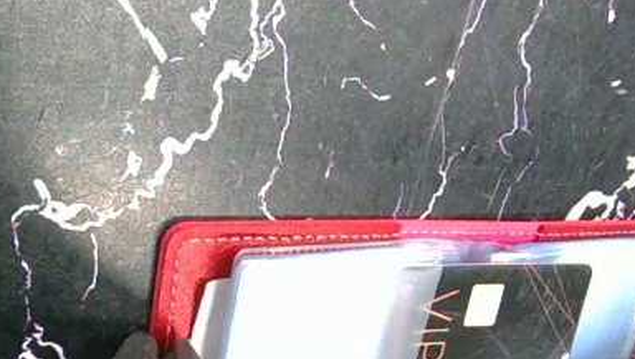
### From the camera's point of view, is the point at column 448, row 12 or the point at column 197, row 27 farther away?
the point at column 448, row 12

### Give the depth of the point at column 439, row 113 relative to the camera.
6.6 inches

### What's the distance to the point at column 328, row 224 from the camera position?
6.2 inches

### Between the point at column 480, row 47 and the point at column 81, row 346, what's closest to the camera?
the point at column 81, row 346

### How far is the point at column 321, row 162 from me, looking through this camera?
6.1 inches

